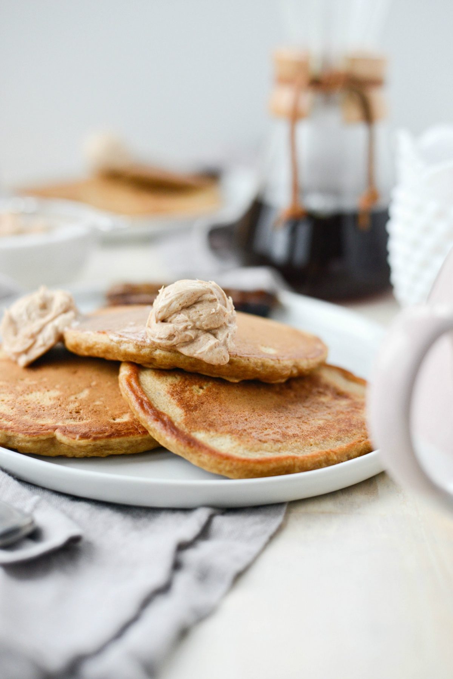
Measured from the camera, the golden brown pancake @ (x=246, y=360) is 39.3 cm away.
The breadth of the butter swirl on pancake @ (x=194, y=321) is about 3.5 cm.
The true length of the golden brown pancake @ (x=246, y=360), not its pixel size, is 11.0 cm.
